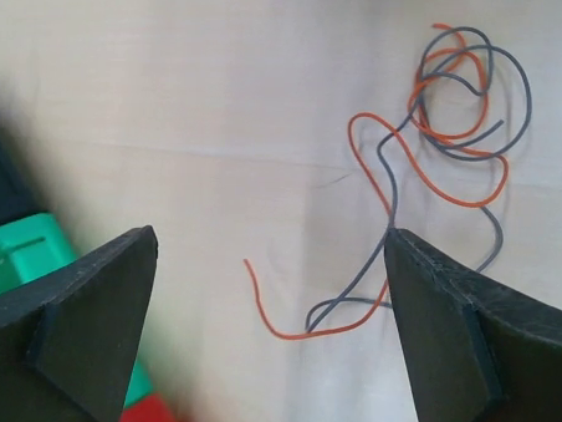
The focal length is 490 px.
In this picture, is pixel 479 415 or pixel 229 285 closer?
pixel 479 415

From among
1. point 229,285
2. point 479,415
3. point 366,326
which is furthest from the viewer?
point 229,285

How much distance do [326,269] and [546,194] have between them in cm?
11.1

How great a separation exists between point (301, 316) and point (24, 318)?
7.33 inches

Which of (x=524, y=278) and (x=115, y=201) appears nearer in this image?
(x=524, y=278)

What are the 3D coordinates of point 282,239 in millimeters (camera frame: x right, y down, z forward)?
(1, 15, 264)

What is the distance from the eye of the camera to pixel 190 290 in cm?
28.0

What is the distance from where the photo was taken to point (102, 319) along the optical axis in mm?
111

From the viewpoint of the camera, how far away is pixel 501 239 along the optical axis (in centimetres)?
22.7

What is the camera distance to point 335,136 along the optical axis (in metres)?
0.259

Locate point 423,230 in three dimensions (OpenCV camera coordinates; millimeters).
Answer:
(70, 10, 239)

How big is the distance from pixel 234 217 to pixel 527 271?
0.151 m

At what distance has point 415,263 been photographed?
0.384ft

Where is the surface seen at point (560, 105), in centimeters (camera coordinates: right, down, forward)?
(13.1, -5.0, 22.2)

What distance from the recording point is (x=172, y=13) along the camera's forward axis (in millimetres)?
301

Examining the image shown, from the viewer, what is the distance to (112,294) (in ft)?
0.383

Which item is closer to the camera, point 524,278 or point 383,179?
point 524,278

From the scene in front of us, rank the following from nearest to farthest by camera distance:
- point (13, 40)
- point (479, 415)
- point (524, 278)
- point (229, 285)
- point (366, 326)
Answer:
point (479, 415) → point (524, 278) → point (366, 326) → point (229, 285) → point (13, 40)

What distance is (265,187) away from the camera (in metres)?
0.270

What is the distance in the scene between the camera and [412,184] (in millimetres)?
243

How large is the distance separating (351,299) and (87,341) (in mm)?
165

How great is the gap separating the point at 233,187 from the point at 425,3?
5.64 inches

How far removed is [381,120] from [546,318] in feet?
0.602
